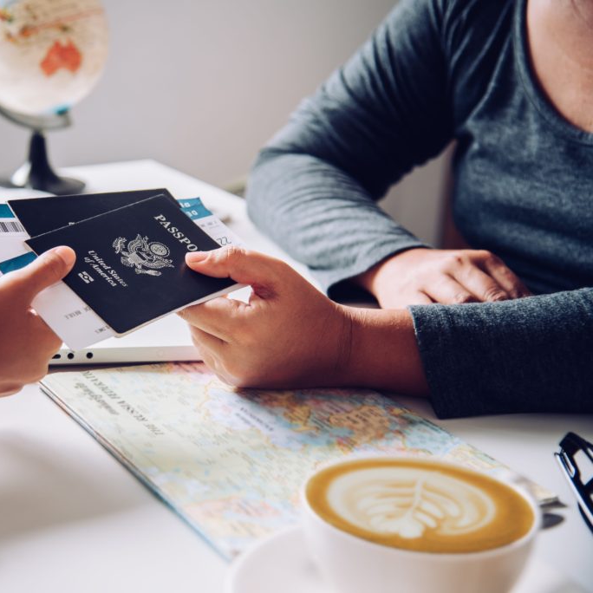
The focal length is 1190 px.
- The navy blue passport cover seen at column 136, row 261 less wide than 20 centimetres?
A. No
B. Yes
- B
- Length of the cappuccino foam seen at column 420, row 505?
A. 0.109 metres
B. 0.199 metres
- A
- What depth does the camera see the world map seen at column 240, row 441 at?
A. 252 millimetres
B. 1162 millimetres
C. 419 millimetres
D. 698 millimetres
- D
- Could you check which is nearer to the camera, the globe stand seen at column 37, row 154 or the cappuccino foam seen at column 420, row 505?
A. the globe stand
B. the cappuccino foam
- B
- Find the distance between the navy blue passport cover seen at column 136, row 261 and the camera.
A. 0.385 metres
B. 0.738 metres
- B
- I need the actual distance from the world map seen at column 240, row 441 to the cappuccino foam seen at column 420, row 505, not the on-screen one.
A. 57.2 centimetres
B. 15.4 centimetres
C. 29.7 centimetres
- B
